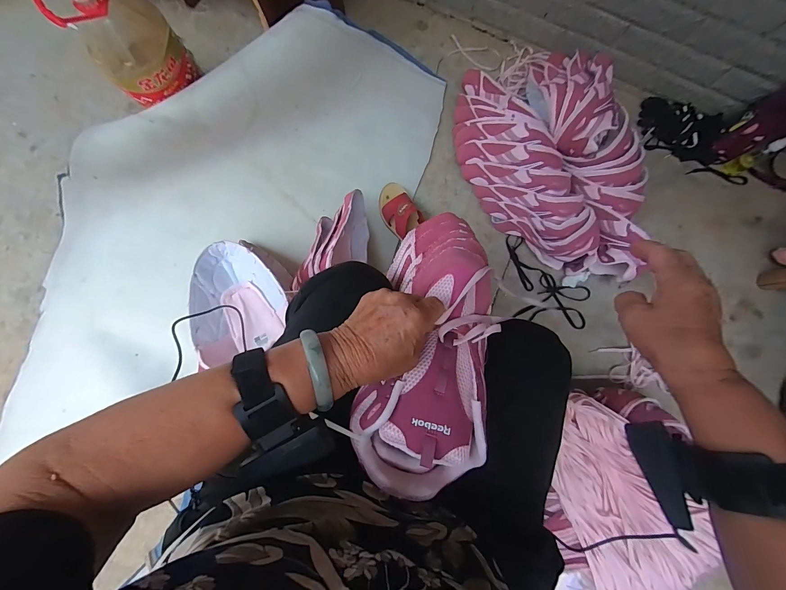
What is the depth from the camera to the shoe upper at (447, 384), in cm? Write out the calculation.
Opposite edges: (445, 212), (415, 501)
Physical size across the view ≈ 30.7 cm
Size in the image = sqrt((445 - 415)^2 + (501 - 212)^2) = 291 px
Focal length ≈ 330 px
Depth = focal length * physical size / size in the image = 330 * 30.7 / 291 = 34.8 cm
